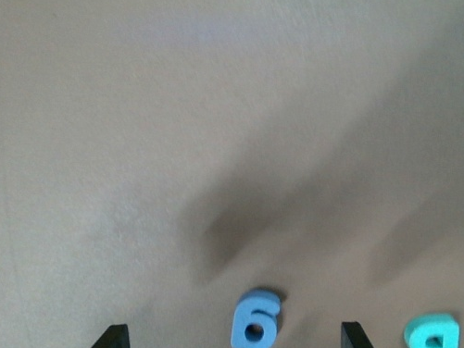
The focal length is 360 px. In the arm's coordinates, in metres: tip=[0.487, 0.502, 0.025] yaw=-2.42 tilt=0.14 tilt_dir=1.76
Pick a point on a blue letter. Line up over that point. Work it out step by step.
Blue letter: at (254, 332)
Spot straight below the gripper: (241, 303)
Error right in the picture ≈ 0.006 m
Error up in the picture ≈ -0.021 m
Picture right, in the arm's axes = (cos(yaw), sin(yaw)) = (cos(-2.42), sin(-2.42)) = (-0.751, -0.661)
Picture up, in the arm's axes = (-sin(yaw), cos(yaw)) = (0.661, -0.751)
Move = error right × picture right + error up × picture up = 0.006 × (-0.751, -0.661) + (-0.021) × (0.661, -0.751) = (-0.018, 0.012) m
Goal = tip + move = (0.487, 0.502) + (-0.018, 0.012) = (0.469, 0.514) m
Length of the move = √((-0.018)² + 0.012²) = 0.022 m
Lined up before the move (within 0.02 m)? 0.022 ≥ 0.02, so no
